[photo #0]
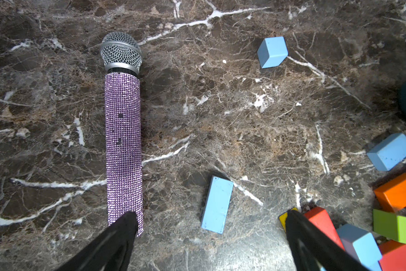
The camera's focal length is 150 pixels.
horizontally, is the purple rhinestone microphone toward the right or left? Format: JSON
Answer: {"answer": "left"}
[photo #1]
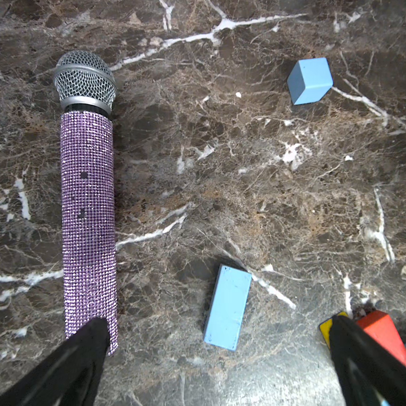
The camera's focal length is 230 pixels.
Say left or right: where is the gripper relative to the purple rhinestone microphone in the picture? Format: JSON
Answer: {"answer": "right"}
